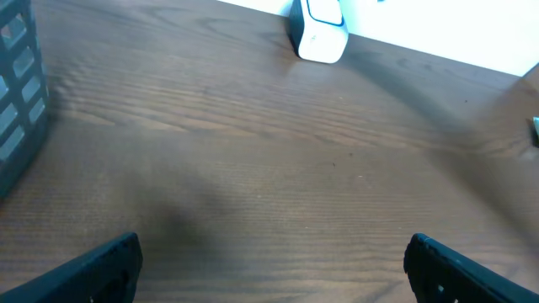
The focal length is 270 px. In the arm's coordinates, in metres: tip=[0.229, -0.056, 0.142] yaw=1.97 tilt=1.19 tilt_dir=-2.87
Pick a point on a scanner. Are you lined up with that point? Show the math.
Scanner: at (321, 34)
Going straight down, the gripper lands: below the picture
Offset right in the picture ≈ 0.117 m
Offset up in the picture ≈ 0.415 m
Picture right, in the arm's axes = (cos(yaw), sin(yaw)) = (cos(1.97), sin(1.97)) = (-0.389, 0.921)
Picture up, in the arm's axes = (-sin(yaw), cos(yaw)) = (-0.921, -0.389)
Move = offset right × picture right + offset up × picture up = 0.117 × (-0.389, 0.921) + 0.415 × (-0.921, -0.389) = (-0.428, -0.054) m
Goal = tip + move = (0.229, -0.056) + (-0.428, -0.054) = (-0.199, -0.110) m
Length of the move = √((-0.428)² + (-0.054)²) = 0.431 m
Lined up (within 0.02 m)? 0.431 ≥ 0.02, so no
